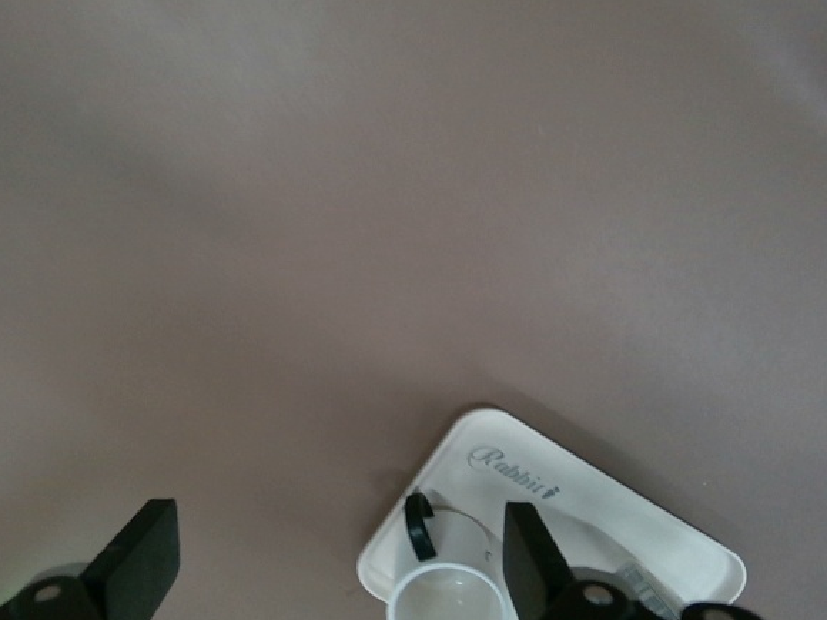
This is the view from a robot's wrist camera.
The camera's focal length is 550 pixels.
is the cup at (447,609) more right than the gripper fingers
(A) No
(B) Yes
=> (B) Yes
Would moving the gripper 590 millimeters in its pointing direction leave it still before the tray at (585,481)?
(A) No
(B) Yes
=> (A) No
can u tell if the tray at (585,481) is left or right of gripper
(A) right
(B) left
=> (A) right
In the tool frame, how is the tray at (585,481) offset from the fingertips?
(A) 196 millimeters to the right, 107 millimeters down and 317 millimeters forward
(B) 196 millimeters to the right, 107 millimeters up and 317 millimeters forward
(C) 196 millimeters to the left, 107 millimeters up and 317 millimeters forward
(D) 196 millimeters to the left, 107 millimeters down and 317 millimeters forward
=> (A) 196 millimeters to the right, 107 millimeters down and 317 millimeters forward
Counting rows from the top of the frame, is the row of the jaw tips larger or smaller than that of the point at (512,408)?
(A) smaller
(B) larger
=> (B) larger
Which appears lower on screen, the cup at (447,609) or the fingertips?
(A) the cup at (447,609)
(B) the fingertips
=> (A) the cup at (447,609)
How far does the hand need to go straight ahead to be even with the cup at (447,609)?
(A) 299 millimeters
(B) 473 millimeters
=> (A) 299 millimeters
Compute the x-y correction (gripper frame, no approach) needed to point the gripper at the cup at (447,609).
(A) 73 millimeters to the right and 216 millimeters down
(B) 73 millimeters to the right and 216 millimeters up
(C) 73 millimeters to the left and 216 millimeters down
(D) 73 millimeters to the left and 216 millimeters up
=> (A) 73 millimeters to the right and 216 millimeters down
